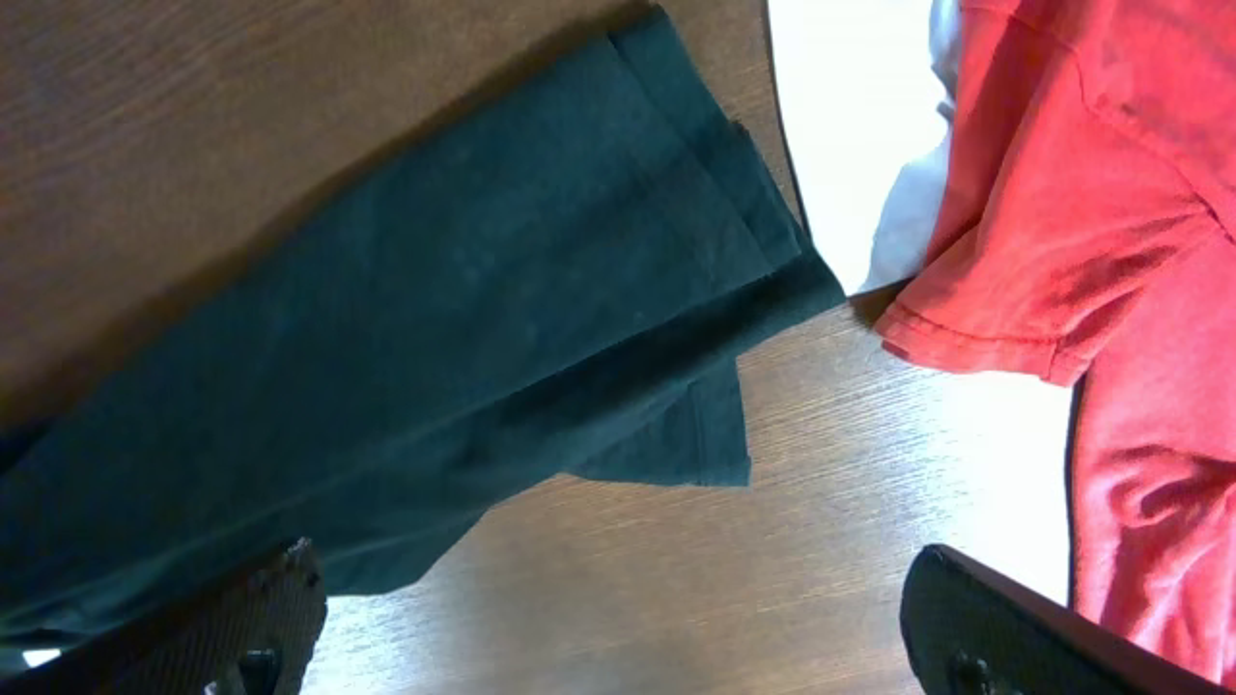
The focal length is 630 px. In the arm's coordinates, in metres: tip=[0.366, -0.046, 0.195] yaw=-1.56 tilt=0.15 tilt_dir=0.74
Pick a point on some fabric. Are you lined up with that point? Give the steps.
Fabric: at (487, 331)
Where the gripper would land: (659, 287)
Gap right in the image ~ -0.079 m
Gap up in the image ~ -0.022 m
Image right, in the arm's axes = (cos(yaw), sin(yaw)) = (cos(-1.56), sin(-1.56)) = (0.011, -1.000)
Image up, in the arm's axes = (-sin(yaw), cos(yaw)) = (1.000, 0.011)
Move = gap right * image right + gap up * image up = -0.079 * (0.011, -1.000) + (-0.022) * (1.000, 0.011) = (-0.023, 0.079) m
Target = tip + move = (0.366, -0.046) + (-0.023, 0.079) = (0.343, 0.033) m
Length of the move = sqrt((-0.023)**2 + 0.079**2) = 0.082 m
Lined up (within 0.02 m)? 0.082 >= 0.02, so no
